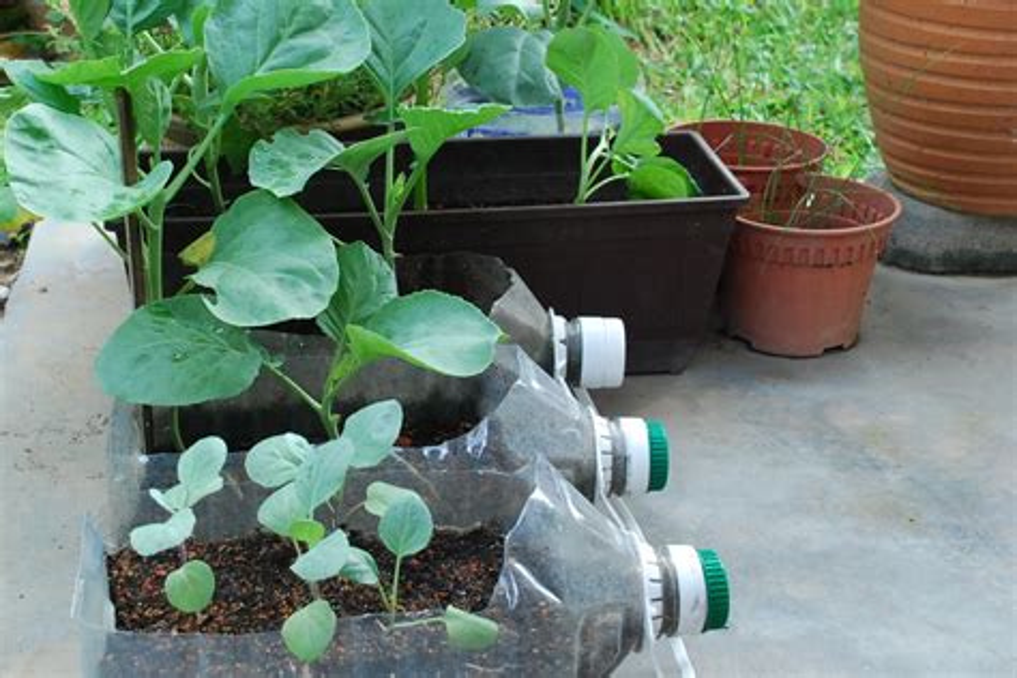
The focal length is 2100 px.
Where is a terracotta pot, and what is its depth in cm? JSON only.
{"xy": [807, 269], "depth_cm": 142.8}
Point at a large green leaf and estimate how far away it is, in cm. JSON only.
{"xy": [177, 357], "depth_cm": 100.8}
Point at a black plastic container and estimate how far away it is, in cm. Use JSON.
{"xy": [548, 232], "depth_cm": 133.0}
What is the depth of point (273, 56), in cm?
101.8
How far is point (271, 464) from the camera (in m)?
0.962
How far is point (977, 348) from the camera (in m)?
1.487
